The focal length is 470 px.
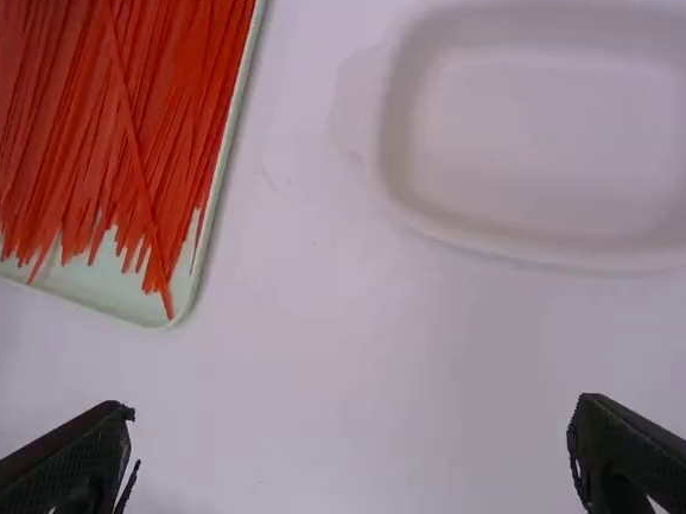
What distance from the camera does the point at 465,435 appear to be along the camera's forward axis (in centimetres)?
28.5

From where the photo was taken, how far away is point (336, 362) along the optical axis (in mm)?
310

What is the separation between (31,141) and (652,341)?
0.47 m

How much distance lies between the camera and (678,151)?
0.834ft

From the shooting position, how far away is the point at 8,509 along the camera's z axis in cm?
6.4

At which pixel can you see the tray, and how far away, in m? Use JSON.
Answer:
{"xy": [112, 290], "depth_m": 0.361}

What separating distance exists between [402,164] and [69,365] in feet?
1.00

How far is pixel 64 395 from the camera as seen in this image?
0.37 meters

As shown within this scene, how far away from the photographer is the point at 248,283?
1.083 feet

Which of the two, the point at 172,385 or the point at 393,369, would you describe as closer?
the point at 393,369

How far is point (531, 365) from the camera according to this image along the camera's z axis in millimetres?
276

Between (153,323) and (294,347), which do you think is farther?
(153,323)

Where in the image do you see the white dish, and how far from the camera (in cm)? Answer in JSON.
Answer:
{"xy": [538, 254], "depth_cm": 24.5}

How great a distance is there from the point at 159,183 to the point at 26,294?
0.16 m

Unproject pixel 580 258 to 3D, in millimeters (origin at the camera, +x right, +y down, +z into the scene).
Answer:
(123, 1, 238)

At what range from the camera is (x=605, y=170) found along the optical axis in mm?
266

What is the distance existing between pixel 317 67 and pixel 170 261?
0.576ft

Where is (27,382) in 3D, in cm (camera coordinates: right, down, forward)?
(-25.9, 10.3, 38.2)

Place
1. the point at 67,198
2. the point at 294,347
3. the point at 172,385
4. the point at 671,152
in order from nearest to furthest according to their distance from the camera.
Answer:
the point at 671,152 → the point at 294,347 → the point at 172,385 → the point at 67,198
